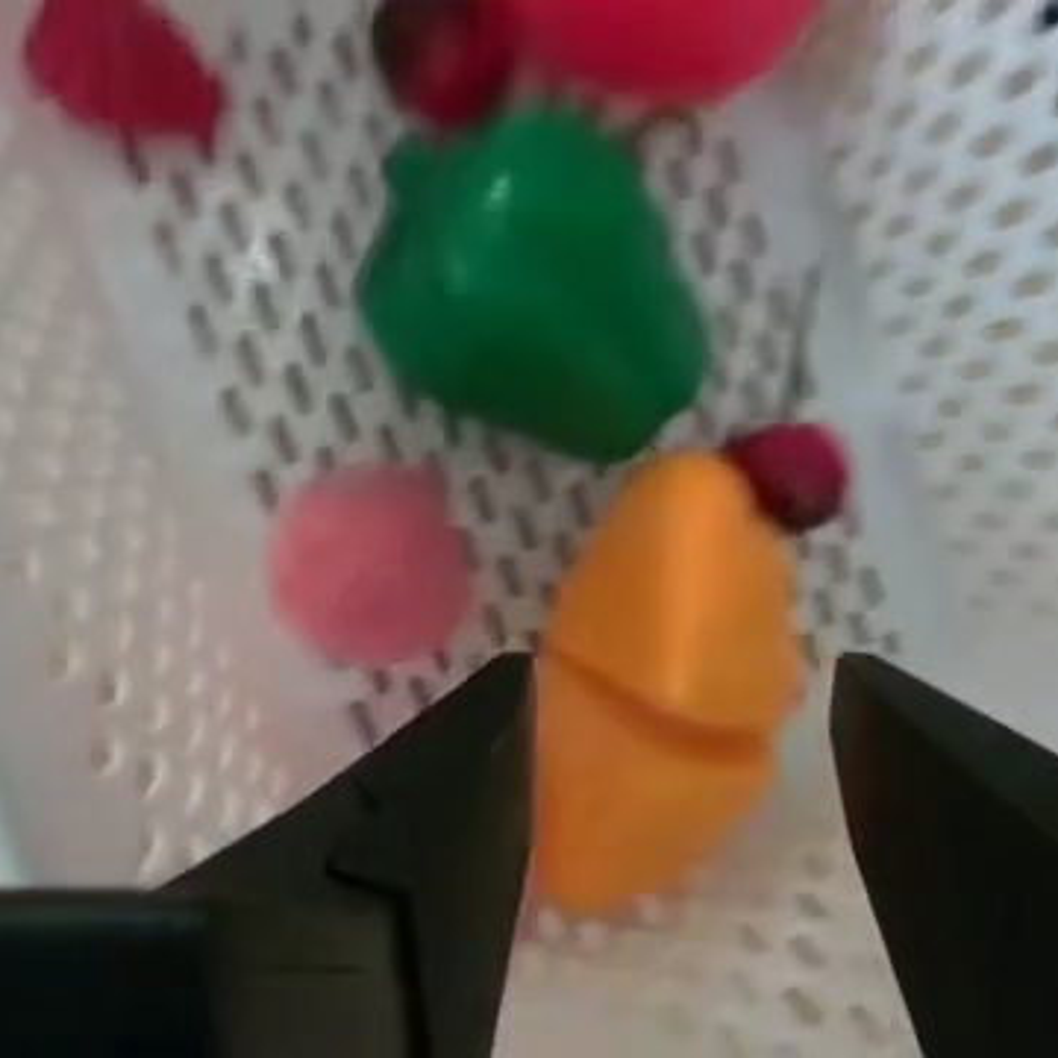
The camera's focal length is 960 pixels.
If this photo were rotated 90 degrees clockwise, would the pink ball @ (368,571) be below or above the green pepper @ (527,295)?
above
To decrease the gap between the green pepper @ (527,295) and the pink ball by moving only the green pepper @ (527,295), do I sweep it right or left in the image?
left
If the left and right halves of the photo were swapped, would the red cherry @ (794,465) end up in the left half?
yes
